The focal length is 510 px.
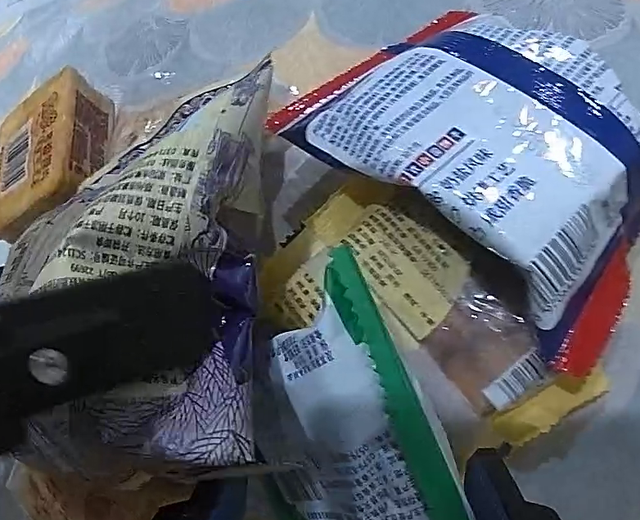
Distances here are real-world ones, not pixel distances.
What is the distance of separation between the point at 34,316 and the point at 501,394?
9.9 centimetres

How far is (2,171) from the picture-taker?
19.0 centimetres

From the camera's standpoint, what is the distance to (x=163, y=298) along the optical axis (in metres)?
0.08

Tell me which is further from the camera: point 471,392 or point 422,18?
point 422,18

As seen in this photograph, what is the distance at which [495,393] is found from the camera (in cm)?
11.0

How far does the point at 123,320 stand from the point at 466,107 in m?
0.09

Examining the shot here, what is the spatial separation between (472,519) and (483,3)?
0.570 ft

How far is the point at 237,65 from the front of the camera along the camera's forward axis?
7.84 inches

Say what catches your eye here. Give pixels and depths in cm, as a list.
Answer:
- yellow packet [384,260]: 12.4 cm

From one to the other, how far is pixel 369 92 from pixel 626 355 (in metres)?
0.10

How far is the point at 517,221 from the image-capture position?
9.9cm

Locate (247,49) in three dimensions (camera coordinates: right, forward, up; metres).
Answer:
(-0.031, 0.200, 0.090)

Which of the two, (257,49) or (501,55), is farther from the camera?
(257,49)

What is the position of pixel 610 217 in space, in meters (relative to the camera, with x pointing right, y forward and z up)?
(0.068, 0.105, 0.012)

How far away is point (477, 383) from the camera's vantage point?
11.1 centimetres

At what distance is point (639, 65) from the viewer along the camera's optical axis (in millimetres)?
140

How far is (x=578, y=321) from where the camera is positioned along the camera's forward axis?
11.0cm

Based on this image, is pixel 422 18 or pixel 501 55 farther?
pixel 422 18
